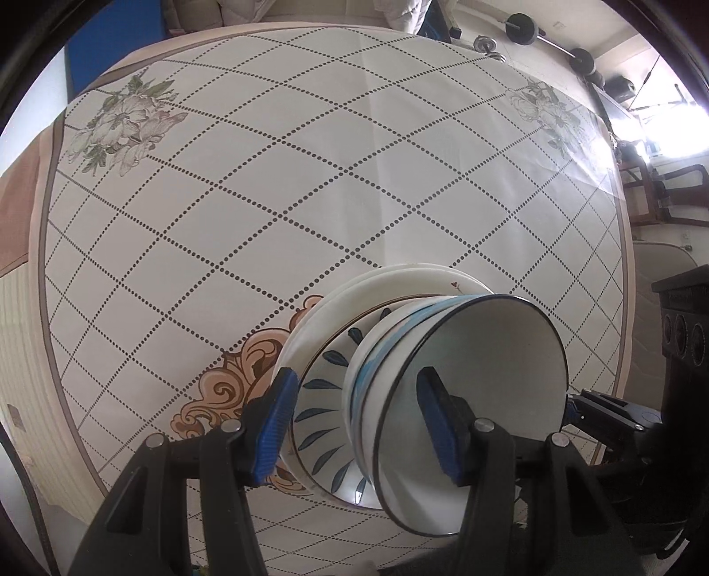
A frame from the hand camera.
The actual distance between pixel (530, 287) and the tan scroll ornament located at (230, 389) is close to 30 cm.
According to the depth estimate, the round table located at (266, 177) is 19 cm from the camera.
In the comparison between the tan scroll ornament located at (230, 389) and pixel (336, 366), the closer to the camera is pixel (336, 366).
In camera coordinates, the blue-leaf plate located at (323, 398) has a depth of 18 cm.
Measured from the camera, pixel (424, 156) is 21 cm away.
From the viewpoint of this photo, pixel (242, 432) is 7 cm away.
